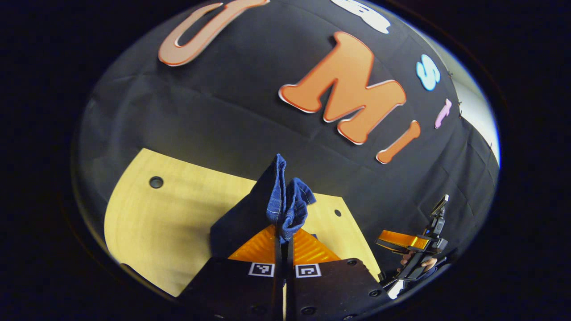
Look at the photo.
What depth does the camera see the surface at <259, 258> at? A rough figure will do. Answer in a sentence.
The camera is 7 cm from the surface at <259, 258>.
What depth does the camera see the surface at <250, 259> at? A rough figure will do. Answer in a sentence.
The camera is 7 cm from the surface at <250, 259>.
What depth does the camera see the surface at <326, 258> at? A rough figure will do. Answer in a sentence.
The camera is 7 cm from the surface at <326, 258>.
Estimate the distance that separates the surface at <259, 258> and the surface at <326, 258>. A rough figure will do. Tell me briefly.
Just about 4 cm.
